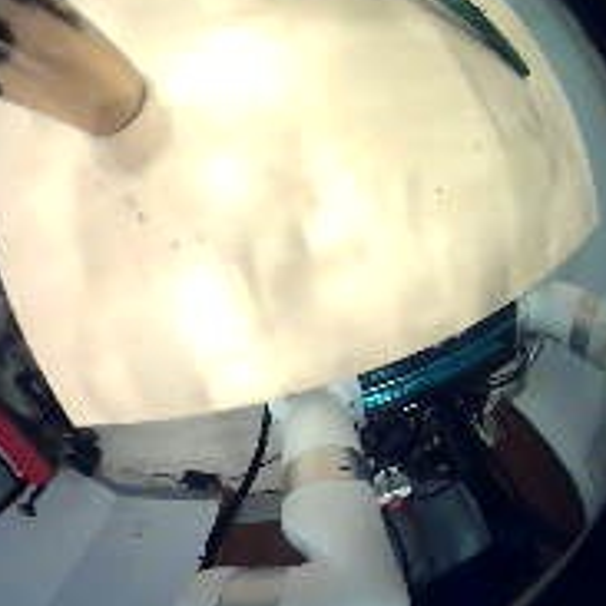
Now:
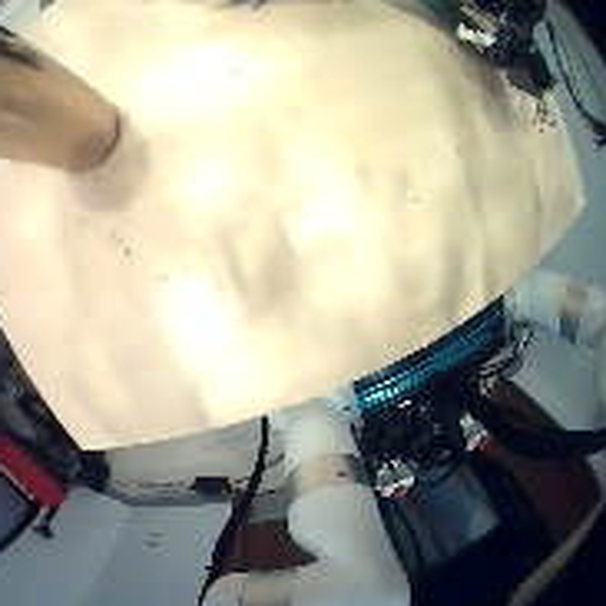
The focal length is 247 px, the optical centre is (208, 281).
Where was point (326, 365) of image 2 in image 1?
[337, 353]
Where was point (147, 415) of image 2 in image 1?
[145, 392]
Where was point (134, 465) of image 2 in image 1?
[126, 451]
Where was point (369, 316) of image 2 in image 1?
[382, 305]
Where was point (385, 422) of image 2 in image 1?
[389, 424]
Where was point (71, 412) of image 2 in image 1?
[69, 385]
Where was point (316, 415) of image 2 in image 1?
[321, 405]
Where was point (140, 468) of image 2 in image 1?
[132, 455]
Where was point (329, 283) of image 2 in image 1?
[344, 266]
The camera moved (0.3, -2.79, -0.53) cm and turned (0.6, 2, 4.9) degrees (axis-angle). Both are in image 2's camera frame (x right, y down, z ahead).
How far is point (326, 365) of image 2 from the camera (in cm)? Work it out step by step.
Same point in image 1: (337, 353)
Lens distortion: too large to triangulate
Estimated depth ≈ 28.6 cm
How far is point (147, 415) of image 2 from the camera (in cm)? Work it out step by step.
Same point in image 1: (145, 392)
Lens distortion: too large to triangulate
Estimated depth ≈ 34.6 cm
